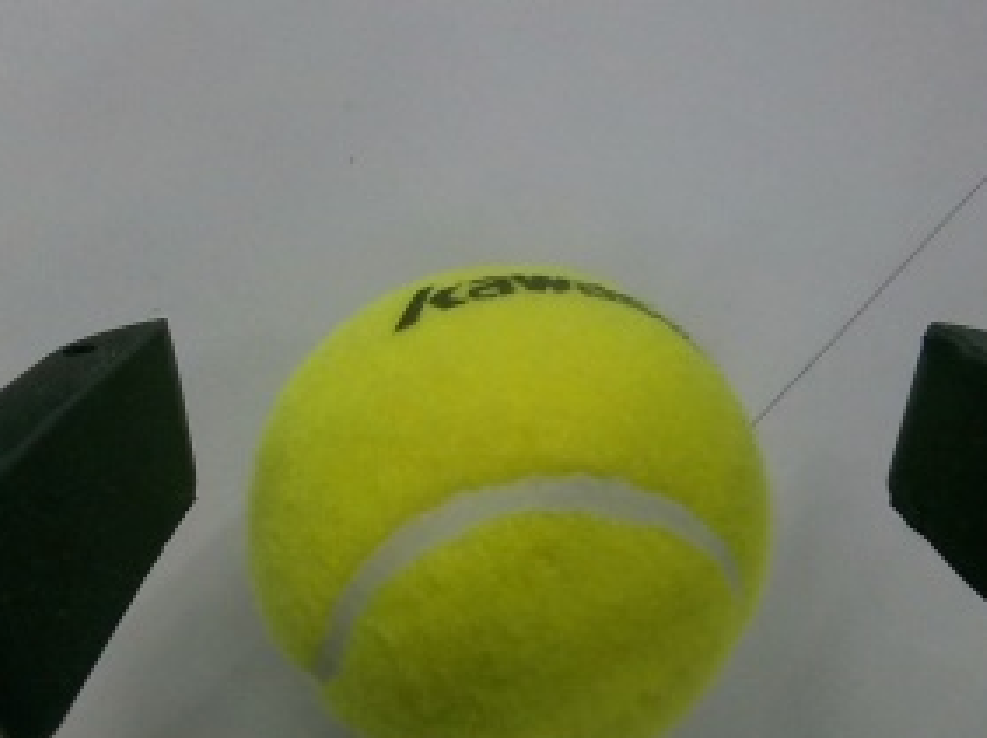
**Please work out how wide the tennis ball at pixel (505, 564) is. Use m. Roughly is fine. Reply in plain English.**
The tennis ball at pixel (505, 564) is approximately 0.06 metres in width.

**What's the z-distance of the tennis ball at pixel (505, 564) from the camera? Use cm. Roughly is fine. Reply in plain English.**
The tennis ball at pixel (505, 564) is at a depth of 7 centimetres.

